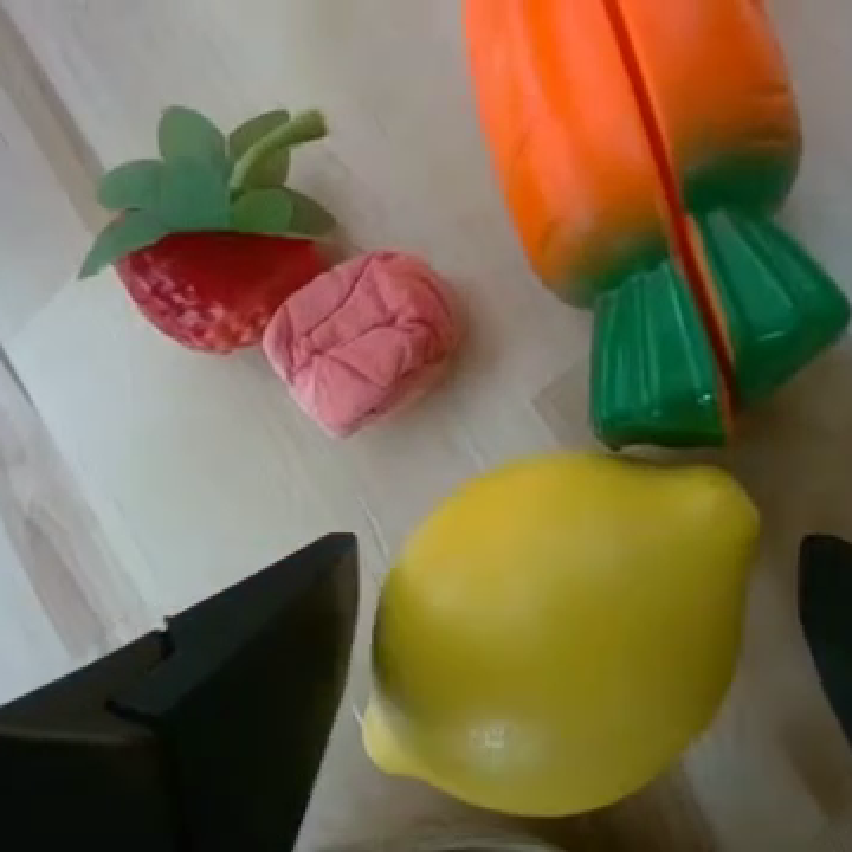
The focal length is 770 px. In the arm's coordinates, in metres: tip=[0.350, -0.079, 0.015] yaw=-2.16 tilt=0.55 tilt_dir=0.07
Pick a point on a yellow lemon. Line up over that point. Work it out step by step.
Yellow lemon: pixel (562, 628)
Going straight down, the gripper lands at: (581, 567)
Gap right in the image ≈ 0.001 m
Gap up in the image ≈ -0.007 m
Image right, in the arm's axes = (cos(yaw), sin(yaw)) = (cos(-2.16), sin(-2.16)) = (-0.556, -0.831)
Image up, in the arm's axes = (-sin(yaw), cos(yaw)) = (0.831, -0.556)
Move = gap right × image right + gap up × image up = 0.001 × (-0.556, -0.831) + (-0.007) × (0.831, -0.556) = (-0.006, 0.003) m
Target = tip + move = (0.350, -0.079) + (-0.006, 0.003) = (0.344, -0.076) m
Length of the move = √((-0.006)² + 0.003²) = 0.007 m
Lined up before moving (within 0.02 m)? 0.007 < 0.02, so yes
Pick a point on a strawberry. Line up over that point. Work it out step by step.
Strawberry: pixel (209, 249)
Going straight down, the gripper lands at: (581, 567)
Gap right in the image ≈ -0.060 m
Gap up in the image ≈ 0.052 m
Image right, in the arm's axes = (cos(yaw), sin(yaw)) = (cos(-2.16), sin(-2.16)) = (-0.556, -0.831)
Image up, in the arm's axes = (-sin(yaw), cos(yaw)) = (0.831, -0.556)
Move = gap right × image right + gap up × image up = -0.060 × (-0.556, -0.831) + 0.052 × (0.831, -0.556) = (0.077, 0.021) m
Target = tip + move = (0.350, -0.079) + (0.077, 0.021) = (0.427, -0.058) m
Length of the move = √(0.077² + 0.021²) = 0.080 m
Lined up before moving (within 0.02 m)? 0.080 ≥ 0.02, so no
